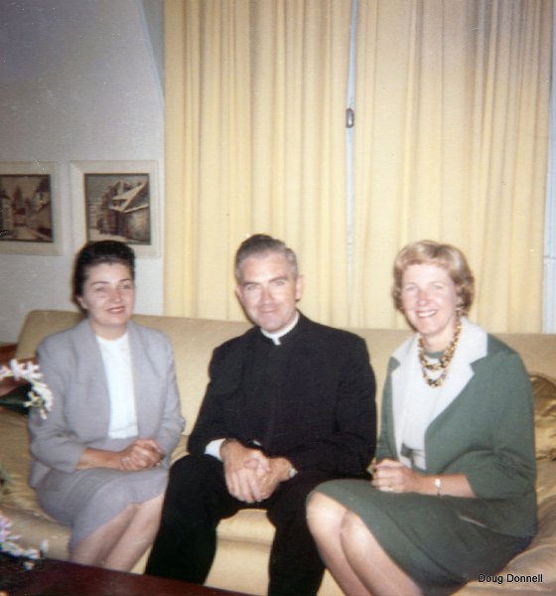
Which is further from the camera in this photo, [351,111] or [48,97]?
[48,97]

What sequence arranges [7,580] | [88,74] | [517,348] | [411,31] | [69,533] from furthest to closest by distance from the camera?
[88,74] → [411,31] → [517,348] → [69,533] → [7,580]

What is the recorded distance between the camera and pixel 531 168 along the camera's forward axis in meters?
2.47

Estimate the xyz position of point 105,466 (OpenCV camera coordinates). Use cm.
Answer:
(-58, 57, 182)

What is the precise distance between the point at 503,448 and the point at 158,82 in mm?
2577

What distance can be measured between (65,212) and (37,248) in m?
0.32

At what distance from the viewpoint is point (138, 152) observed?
3.14 m

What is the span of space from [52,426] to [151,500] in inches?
17.7

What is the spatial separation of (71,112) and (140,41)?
0.62 meters

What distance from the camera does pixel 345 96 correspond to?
266 centimetres

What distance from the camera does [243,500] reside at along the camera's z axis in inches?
67.8

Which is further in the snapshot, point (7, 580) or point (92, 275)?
point (92, 275)

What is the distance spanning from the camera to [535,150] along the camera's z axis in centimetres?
246

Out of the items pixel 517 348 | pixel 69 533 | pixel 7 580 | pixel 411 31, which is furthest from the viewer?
pixel 411 31

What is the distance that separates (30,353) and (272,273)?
58.1 inches

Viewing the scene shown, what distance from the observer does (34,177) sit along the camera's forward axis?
3.39 meters

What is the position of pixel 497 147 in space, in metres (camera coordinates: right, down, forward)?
(1.00, -0.69, 2.47)

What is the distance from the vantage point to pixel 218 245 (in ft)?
9.59

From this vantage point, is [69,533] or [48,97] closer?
[69,533]

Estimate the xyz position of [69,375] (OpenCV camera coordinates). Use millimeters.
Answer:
(-731, 274, 1899)

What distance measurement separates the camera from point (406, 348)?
5.96 feet

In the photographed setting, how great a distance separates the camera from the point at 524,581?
1388mm

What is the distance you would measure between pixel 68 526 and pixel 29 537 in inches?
4.8
